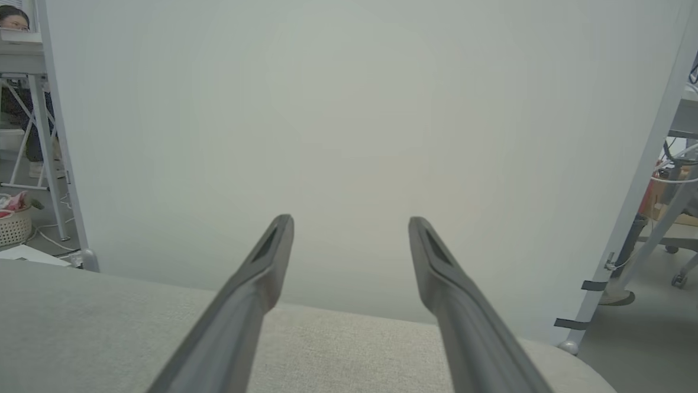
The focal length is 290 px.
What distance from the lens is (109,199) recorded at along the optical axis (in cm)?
69.2

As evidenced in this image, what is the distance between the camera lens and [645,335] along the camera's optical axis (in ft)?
3.70

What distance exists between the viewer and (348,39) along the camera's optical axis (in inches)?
19.88

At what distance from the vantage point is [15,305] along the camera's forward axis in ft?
1.19

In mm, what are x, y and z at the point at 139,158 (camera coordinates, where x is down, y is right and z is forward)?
(-87, -478, 642)

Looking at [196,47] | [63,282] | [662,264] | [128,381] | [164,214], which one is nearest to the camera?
[128,381]

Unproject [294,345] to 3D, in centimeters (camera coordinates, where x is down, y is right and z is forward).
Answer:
(18.9, -7.0, 36.7)

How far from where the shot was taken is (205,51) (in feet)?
1.80

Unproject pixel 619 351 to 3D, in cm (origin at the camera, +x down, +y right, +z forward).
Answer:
(55.8, 97.4, 103.0)

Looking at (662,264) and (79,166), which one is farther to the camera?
(662,264)

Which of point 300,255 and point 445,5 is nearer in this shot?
point 445,5

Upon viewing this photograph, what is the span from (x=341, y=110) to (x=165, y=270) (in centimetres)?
59.9

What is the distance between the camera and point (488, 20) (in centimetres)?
46.5

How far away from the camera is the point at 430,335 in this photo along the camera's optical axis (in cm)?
42.5

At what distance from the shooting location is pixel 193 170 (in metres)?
0.63

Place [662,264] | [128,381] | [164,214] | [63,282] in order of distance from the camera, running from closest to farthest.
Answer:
[128,381] → [63,282] → [164,214] → [662,264]

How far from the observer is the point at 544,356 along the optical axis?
41.6 centimetres

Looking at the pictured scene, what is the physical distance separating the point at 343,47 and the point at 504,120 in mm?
306

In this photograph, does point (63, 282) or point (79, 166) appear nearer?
point (63, 282)

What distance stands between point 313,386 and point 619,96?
62.1cm

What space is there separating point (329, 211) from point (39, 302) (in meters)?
0.47

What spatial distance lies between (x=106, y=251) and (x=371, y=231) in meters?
0.71

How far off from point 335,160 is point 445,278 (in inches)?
19.69
